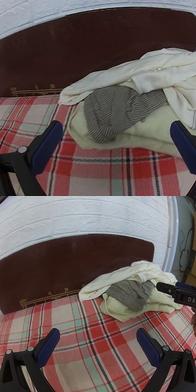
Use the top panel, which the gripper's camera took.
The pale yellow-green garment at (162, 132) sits 18.8 cm from the camera.
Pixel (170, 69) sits 21.5 cm from the camera.
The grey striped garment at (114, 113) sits 22.7 cm from the camera.
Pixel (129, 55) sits 31.3 cm from the camera.
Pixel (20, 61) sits 37.3 cm from the camera.
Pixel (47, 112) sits 37.3 cm from the camera.
